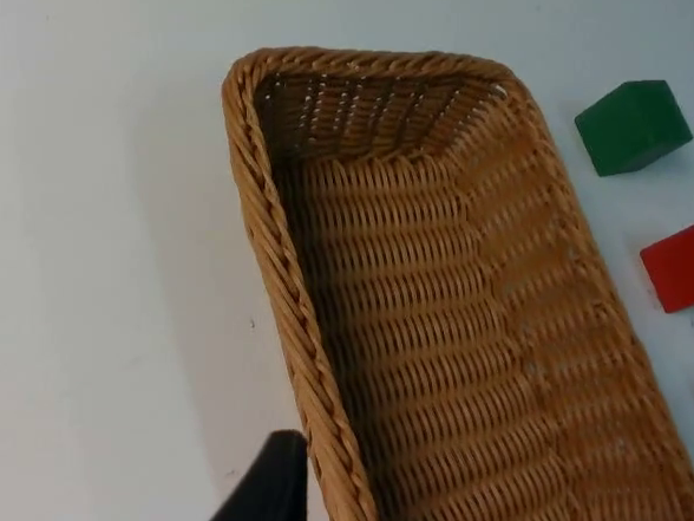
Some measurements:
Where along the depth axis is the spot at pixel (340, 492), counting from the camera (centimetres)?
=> 27.1cm
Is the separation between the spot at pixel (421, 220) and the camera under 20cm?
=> no
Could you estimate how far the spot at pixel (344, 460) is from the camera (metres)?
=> 0.275m
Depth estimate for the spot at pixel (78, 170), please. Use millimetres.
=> 356mm
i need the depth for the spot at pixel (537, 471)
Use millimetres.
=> 393mm
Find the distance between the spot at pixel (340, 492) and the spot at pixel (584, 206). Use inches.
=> 13.4in
